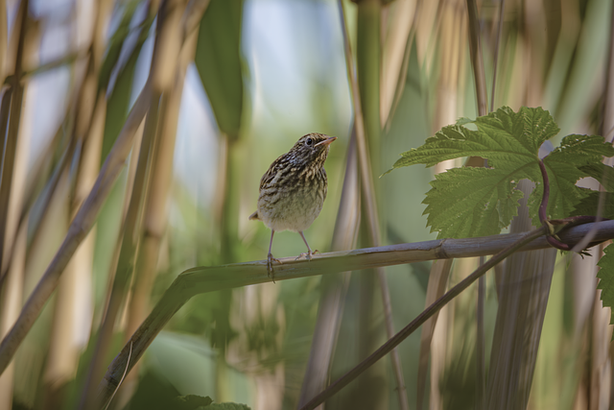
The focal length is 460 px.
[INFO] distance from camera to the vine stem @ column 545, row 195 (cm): 26.5
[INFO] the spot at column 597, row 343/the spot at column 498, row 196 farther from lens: spot at column 597, row 343
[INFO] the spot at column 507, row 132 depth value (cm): 29.7
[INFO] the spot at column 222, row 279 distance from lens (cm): 33.2
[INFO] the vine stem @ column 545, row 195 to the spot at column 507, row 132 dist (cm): 5.3
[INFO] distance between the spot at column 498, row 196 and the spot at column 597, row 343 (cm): 17.1
